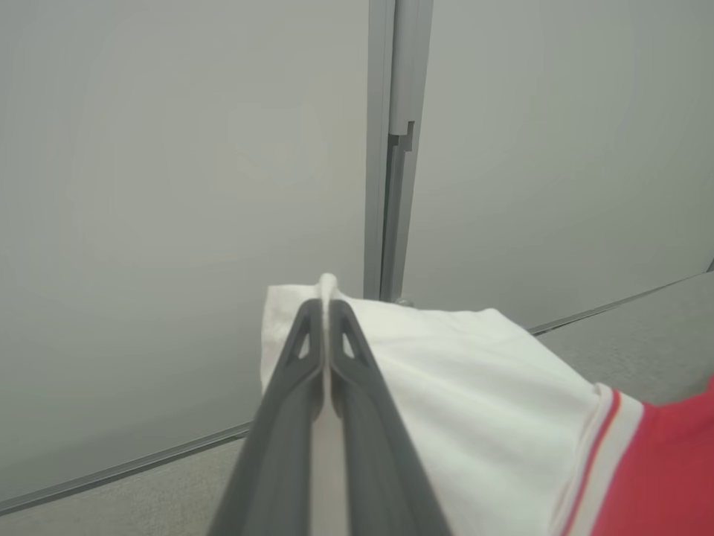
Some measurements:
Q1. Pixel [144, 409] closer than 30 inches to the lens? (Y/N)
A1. Y

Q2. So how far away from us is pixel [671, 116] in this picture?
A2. Approximately 59.3 centimeters

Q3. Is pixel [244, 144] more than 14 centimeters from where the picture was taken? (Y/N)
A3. Y

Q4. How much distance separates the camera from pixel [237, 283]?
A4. Approximately 39.6 centimeters

